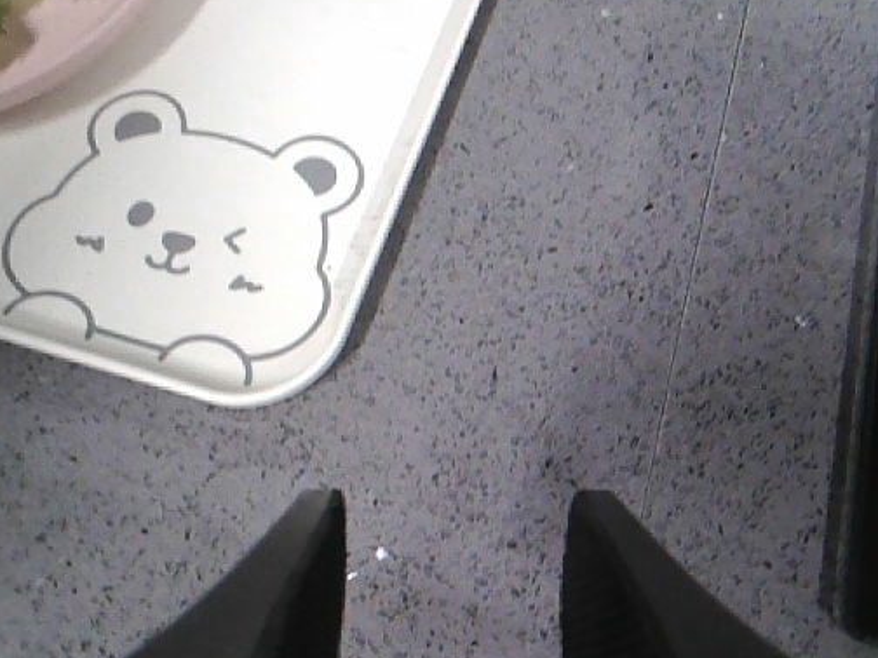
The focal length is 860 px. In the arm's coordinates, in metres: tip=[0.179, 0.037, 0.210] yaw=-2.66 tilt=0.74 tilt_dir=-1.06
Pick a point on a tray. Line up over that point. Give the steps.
Tray: at (171, 221)
Going straight down, the gripper lands at: (460, 611)
Error right in the picture ≈ -0.101 m
Error up in the picture ≈ 0.128 m
Picture right, in the arm's axes = (cos(yaw), sin(yaw)) = (cos(-2.66), sin(-2.66)) = (-0.886, -0.463)
Picture up, in the arm's axes = (-sin(yaw), cos(yaw)) = (0.463, -0.886)
Move = error right × picture right + error up × picture up = -0.101 × (-0.886, -0.463) + 0.128 × (0.463, -0.886) = (0.149, -0.067) m
New position = tip + move = (0.179, 0.037) + (0.149, -0.067) = (0.328, -0.030) m
Length of the move = √(0.149² + (-0.067)²) = 0.163 m
Lined up to begin with (within 0.02 m)? 0.163 ≥ 0.02, so no
